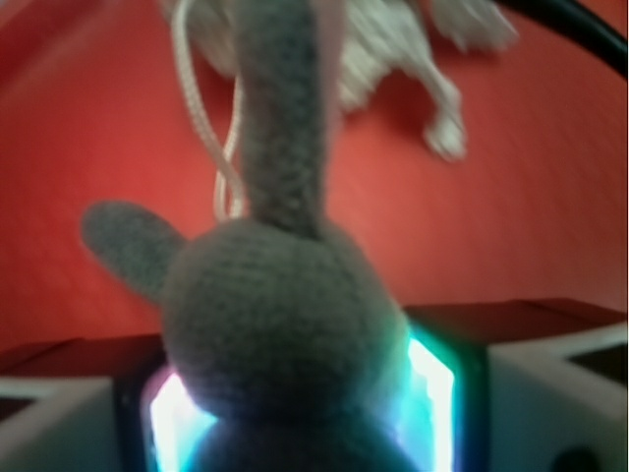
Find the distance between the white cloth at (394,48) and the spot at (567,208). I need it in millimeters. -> Roughly 59 millimeters.
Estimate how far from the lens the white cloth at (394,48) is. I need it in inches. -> 2.9 inches or so.
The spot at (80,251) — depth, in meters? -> Its depth is about 0.075 meters.
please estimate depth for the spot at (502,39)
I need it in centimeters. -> Somewhere near 8.2 centimeters.
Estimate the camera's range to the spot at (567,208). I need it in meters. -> About 0.078 meters from the camera.
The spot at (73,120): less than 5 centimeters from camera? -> Nope
